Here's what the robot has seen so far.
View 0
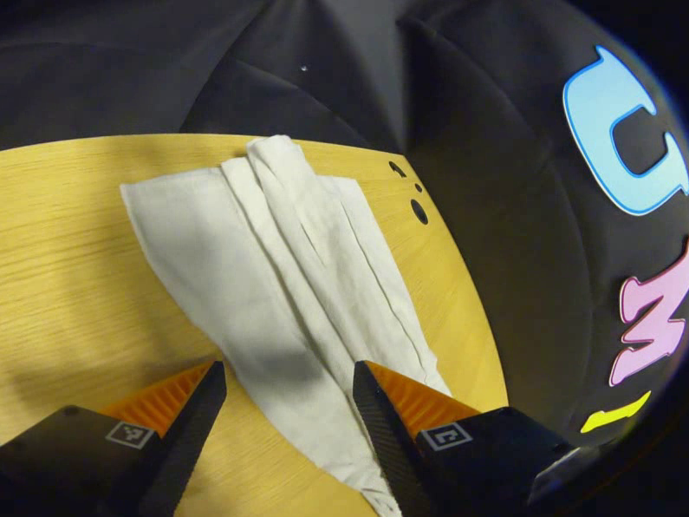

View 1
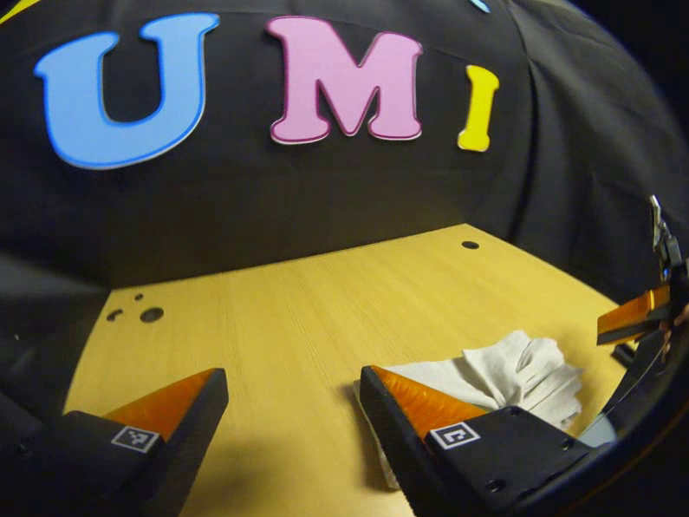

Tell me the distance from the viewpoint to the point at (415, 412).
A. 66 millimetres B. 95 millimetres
B
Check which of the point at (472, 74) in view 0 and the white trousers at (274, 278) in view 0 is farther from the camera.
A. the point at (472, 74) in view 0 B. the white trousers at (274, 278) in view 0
A
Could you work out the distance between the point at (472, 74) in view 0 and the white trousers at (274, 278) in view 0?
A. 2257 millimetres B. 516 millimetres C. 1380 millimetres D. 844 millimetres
B
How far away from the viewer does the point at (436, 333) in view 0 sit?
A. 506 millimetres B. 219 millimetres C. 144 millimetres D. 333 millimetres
D
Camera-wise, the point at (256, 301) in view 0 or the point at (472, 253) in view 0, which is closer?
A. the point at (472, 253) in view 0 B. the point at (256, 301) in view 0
B
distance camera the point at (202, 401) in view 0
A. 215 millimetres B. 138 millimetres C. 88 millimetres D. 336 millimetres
C
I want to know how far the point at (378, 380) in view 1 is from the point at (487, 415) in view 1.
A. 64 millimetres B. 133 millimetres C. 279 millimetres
A
